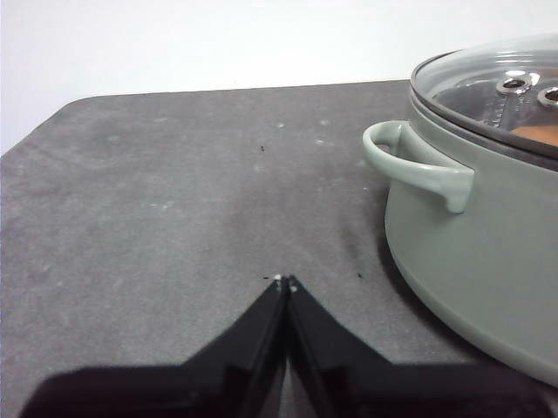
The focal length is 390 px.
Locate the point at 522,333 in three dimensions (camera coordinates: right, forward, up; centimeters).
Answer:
(11.7, 19.6, -6.1)

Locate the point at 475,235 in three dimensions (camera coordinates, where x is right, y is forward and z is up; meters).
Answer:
(0.096, 0.201, -0.013)

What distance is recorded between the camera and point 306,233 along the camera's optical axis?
0.357 meters

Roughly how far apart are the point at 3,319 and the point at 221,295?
155mm

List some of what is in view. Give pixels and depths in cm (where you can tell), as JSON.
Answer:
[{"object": "lid", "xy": [487, 78], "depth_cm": 30.9}, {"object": "potato", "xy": [533, 133]}, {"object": "pot", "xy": [471, 235], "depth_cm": 20.3}]

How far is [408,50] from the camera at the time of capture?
72.4 cm

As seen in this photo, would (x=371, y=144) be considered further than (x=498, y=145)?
Yes

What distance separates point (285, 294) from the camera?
0.114 meters

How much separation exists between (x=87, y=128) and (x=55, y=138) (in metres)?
0.048

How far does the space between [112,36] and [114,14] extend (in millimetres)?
36

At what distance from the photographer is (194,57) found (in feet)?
2.329

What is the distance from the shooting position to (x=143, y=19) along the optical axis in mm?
674

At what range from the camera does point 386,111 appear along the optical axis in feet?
2.008

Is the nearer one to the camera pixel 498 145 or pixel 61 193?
pixel 498 145

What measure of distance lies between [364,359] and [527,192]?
13.6cm

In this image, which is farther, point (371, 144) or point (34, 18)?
point (34, 18)

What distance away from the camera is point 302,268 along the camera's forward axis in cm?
31.7

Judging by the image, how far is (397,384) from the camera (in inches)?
2.11
